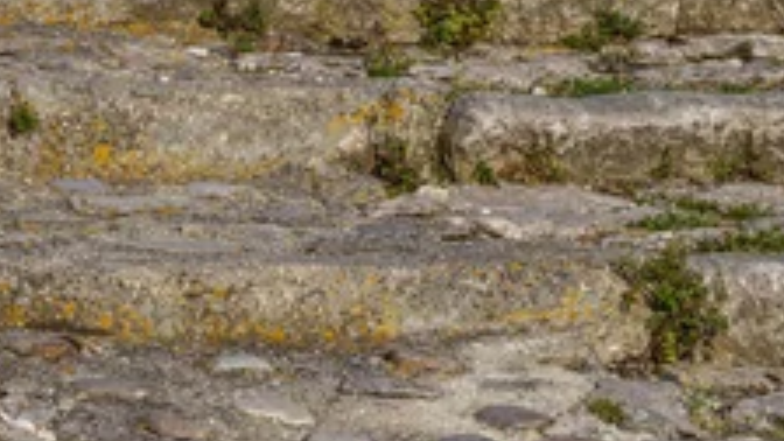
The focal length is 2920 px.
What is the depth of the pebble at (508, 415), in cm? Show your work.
Edges: (473, 417), (549, 417)
True size: about 12.5 cm
Size in the image = 549 - 473 = 76 px
Distance = focal length * true size / size in the image = 2920 * 12.5 / 76 = 480.3 cm
